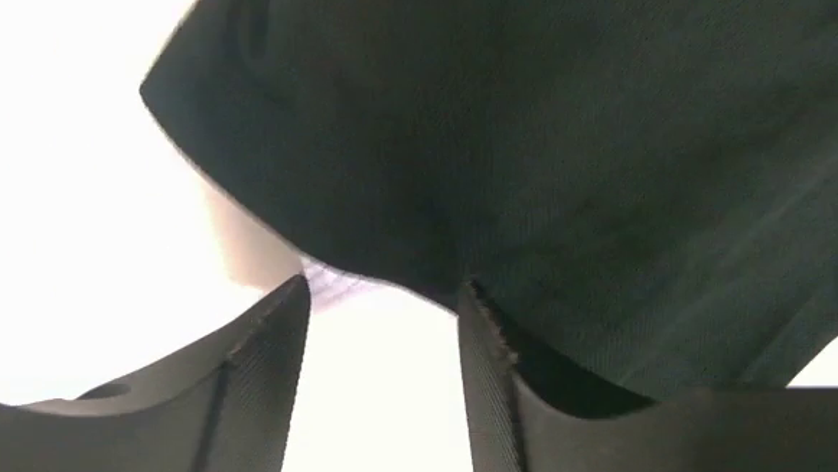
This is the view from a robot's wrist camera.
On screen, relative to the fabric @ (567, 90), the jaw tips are lower.
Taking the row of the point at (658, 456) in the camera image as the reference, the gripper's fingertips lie above it.
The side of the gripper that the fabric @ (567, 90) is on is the right.
